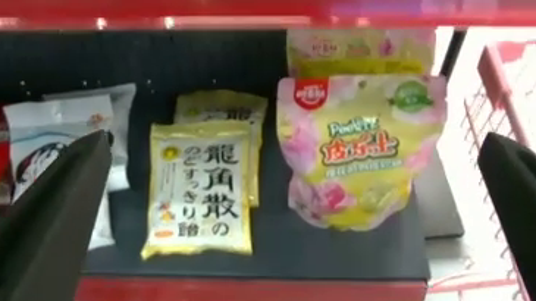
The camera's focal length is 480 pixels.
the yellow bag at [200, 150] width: 123 millimetres
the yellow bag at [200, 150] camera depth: 633 millimetres
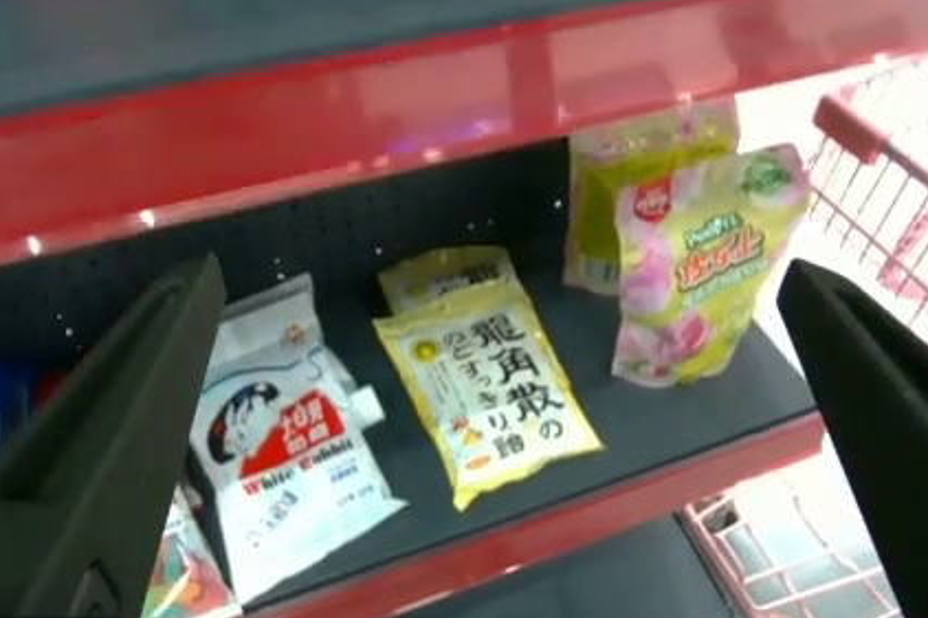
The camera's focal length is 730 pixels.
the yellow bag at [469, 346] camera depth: 634 millimetres
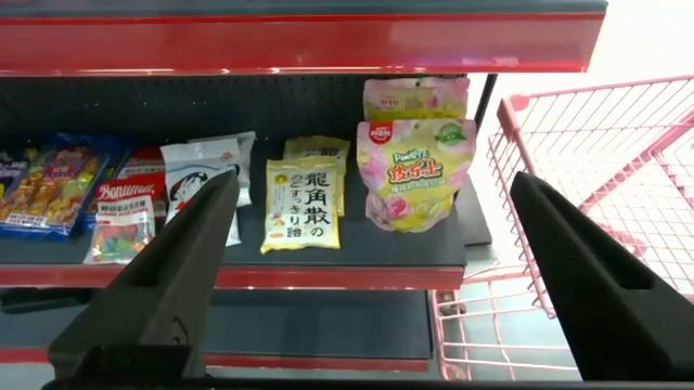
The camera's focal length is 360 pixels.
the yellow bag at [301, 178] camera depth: 654 millimetres
